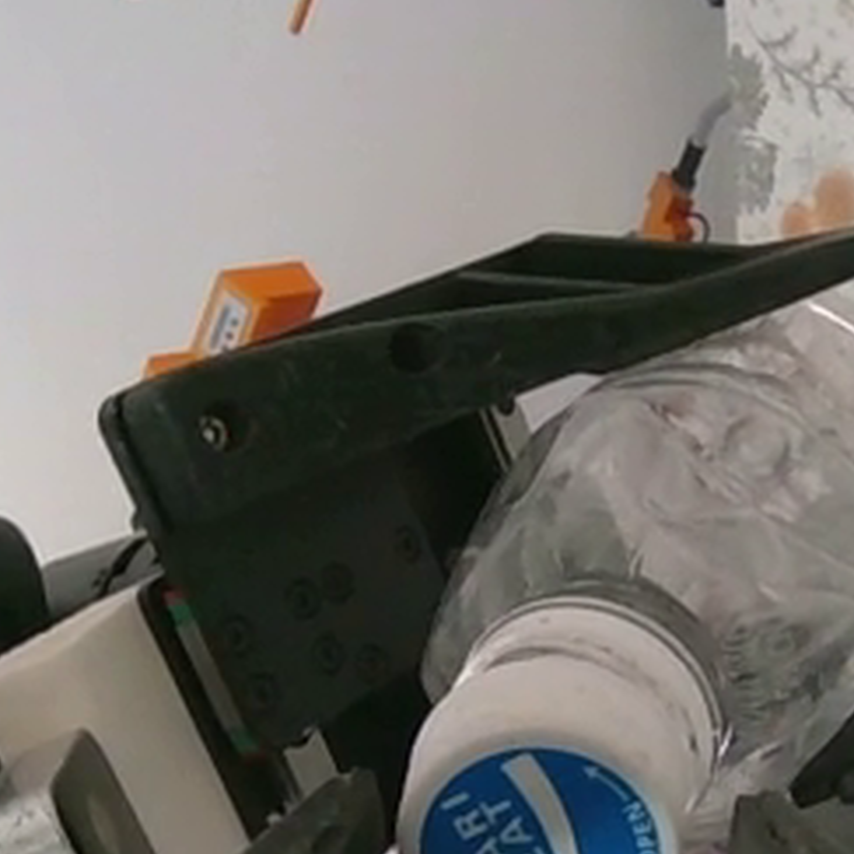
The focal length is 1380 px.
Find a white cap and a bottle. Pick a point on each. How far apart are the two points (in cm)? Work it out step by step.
White cap: pixel (565, 757), depth ≈ 13.2 cm
Bottle: pixel (666, 617), depth ≈ 16.3 cm
Gap across the image ≈ 1.8 cm
Depth gap = 16.3 - 13.2 = 3.1 cm
Distance = √(gap across the image² + depth gap²) = √(1.8² + 3.1²) = 3.6 cm
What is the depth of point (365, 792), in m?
0.134
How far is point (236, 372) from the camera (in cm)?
20.3
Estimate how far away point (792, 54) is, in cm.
70.8
